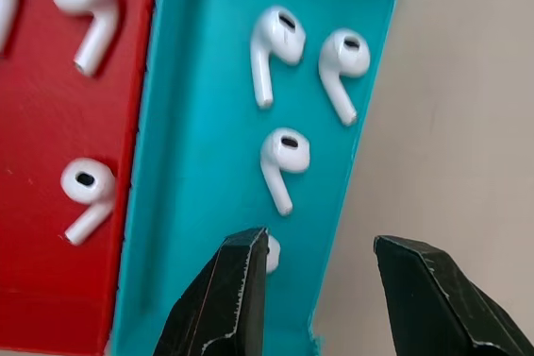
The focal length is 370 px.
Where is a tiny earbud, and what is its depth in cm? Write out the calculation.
Pixel: (87, 180)
Edges: (85, 158), (92, 233)
Size in the image = √((92 - 85)² + (233 - 158)²) = 75 px
True size ≈ 2.5 cm
Depth = focal length × true size / size in the image = 370 × 2.5 / 75 = 12.3 cm
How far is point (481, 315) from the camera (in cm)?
6.5
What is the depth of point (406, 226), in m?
0.149
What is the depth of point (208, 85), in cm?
12.4
